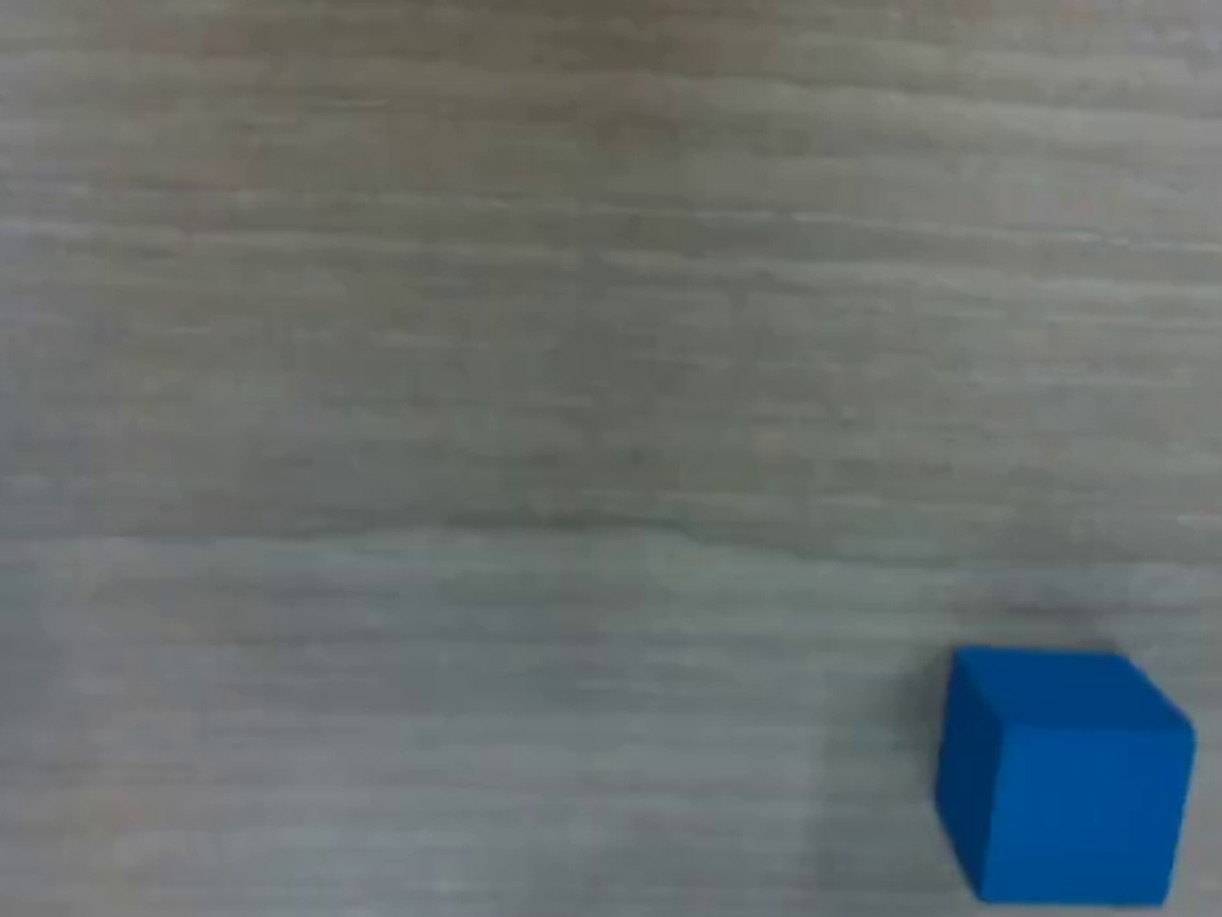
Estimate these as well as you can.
**Question:** The blue cube: how wide?
**Answer:** Approx. 35 mm

